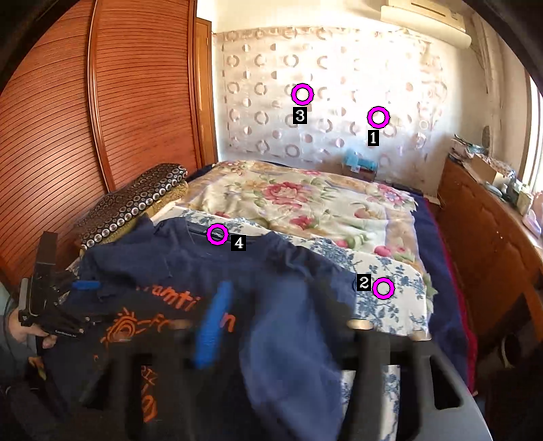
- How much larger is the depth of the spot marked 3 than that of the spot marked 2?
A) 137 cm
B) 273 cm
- A
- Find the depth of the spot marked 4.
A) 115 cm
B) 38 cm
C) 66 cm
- B
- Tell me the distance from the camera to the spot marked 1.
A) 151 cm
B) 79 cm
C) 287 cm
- A
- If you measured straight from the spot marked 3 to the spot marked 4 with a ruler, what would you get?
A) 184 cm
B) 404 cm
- A
